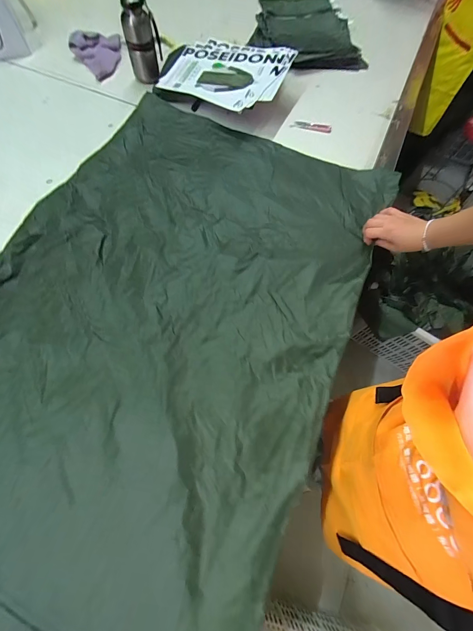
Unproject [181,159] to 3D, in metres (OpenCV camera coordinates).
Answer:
(-0.138, -0.387, 0.668)

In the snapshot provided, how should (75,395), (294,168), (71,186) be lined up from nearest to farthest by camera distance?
(75,395)
(71,186)
(294,168)

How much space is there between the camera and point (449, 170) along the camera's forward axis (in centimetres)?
198.0

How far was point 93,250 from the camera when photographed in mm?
540

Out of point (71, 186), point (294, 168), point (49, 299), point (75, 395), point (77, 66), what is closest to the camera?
point (75, 395)

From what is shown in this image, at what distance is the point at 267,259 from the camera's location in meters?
0.544

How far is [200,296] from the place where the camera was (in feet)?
1.663

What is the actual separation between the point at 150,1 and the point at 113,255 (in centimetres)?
249.9

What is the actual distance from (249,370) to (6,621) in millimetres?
437

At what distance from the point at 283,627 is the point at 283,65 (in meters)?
1.534

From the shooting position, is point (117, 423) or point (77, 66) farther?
point (77, 66)

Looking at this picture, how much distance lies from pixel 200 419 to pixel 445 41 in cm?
191.5

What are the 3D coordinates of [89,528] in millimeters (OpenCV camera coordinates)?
(-201, 291, 350)

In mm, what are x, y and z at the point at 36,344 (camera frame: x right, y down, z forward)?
(-346, 50, 453)

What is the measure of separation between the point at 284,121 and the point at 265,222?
15.02 inches

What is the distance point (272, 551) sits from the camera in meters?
0.326

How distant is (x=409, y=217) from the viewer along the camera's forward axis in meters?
0.513

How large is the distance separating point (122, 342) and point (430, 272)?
128.1cm

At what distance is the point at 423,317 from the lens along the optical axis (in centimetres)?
107.5

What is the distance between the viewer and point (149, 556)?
0.343m

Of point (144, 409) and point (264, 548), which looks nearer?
point (264, 548)

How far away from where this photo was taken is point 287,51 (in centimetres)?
73.1

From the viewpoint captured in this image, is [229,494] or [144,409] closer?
[229,494]
